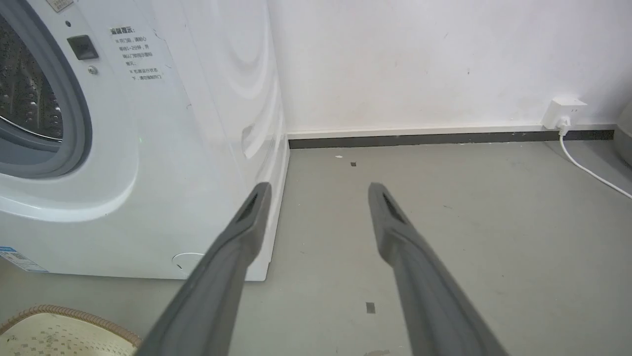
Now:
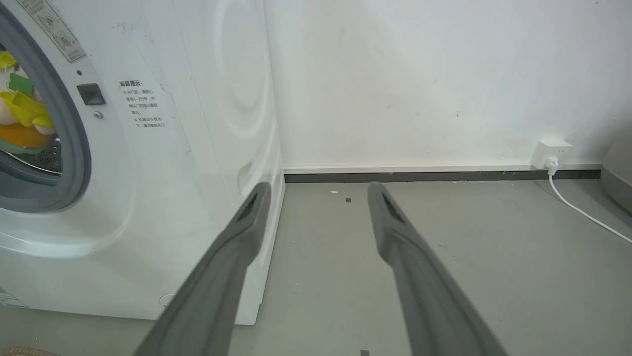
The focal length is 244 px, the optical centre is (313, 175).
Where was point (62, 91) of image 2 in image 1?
[53, 46]
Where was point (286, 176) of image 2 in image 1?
[290, 141]
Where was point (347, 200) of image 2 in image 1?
[353, 164]
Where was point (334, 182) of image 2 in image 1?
[339, 147]
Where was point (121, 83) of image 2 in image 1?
[113, 31]
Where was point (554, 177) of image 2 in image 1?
[565, 137]
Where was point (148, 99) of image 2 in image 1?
[142, 47]
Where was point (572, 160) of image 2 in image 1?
[584, 120]
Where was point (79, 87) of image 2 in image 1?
[69, 40]
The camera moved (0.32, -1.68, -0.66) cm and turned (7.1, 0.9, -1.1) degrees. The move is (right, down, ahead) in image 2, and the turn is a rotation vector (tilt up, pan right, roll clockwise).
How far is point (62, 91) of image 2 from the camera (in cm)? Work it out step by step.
Match in image 1: (53, 46)
Lens distortion: too large to triangulate
Estimated depth ~ 24.6 cm
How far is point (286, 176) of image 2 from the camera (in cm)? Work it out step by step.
Match in image 1: (290, 141)
Lens distortion: small
Without the rotation = (290, 141) rotated by (-7.1, -0.9, 1.1) degrees = (287, 171)
Parallax in y = 171 - 176 = -5 px, too small to triangulate
Estimated depth ~ 88.6 cm
